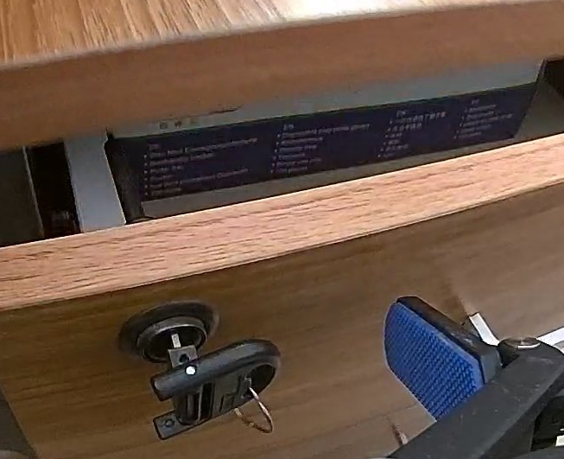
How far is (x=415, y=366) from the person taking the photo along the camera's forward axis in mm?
131

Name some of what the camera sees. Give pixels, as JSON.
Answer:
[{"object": "flat box", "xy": [322, 142]}]

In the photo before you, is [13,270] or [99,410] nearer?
[13,270]

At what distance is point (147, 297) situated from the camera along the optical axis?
116 mm

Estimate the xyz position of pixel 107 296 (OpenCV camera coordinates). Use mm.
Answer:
(-30, 12, 112)

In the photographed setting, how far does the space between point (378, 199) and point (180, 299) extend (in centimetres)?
4.5

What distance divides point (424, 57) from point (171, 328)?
3.95 inches

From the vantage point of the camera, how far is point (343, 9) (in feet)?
0.498

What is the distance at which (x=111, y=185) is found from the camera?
20.5 cm

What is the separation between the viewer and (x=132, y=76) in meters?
0.139

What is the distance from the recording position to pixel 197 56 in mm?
142

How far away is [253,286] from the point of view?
0.126 m

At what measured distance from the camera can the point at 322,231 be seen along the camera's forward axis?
12.7 cm

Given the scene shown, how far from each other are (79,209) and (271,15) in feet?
0.301

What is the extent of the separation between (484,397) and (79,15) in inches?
4.56

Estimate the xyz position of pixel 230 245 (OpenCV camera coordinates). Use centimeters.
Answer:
(-1.0, 0.3, 12.3)
